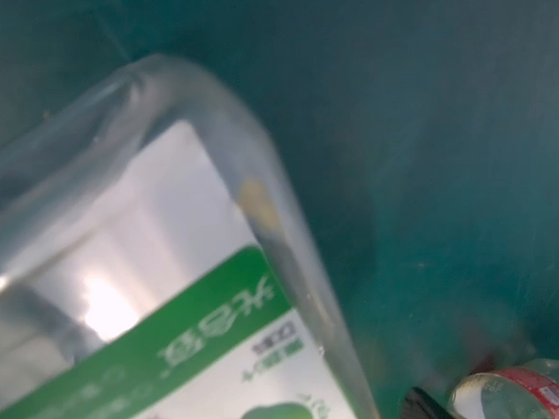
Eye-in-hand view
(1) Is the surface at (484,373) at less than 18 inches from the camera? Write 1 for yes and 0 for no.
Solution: 1
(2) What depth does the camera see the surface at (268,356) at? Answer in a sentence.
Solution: Relative to the camera, the surface at (268,356) sits at a depth of 2.4 inches.
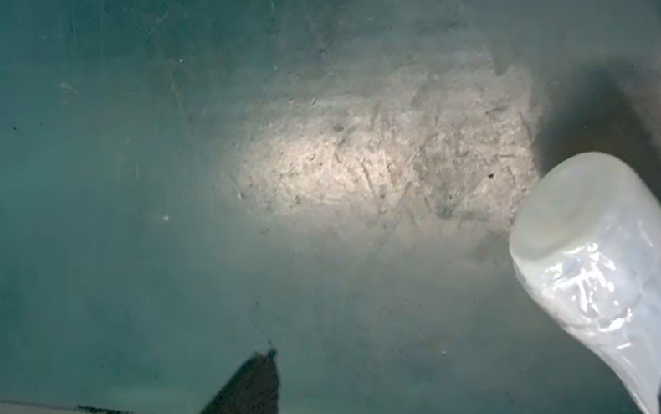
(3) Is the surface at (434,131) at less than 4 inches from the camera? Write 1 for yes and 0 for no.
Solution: 0
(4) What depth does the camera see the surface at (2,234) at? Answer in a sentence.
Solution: Relative to the camera, the surface at (2,234) sits at a depth of 14.7 inches.
